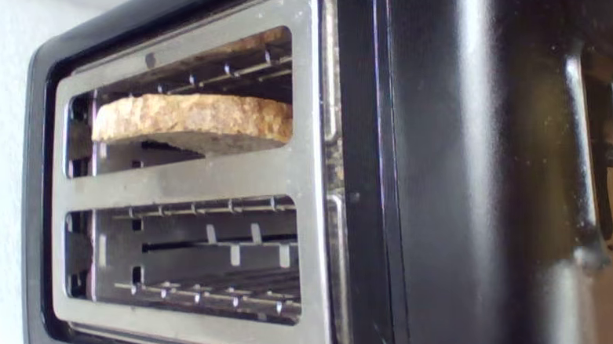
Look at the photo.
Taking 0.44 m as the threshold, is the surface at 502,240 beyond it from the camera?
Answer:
No.
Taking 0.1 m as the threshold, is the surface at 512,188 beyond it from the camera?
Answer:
Yes.
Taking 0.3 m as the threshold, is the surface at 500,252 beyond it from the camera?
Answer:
No.
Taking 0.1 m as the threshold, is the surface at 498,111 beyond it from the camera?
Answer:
Yes.
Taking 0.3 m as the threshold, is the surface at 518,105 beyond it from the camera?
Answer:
No.
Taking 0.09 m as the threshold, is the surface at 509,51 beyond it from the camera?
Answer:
Yes.
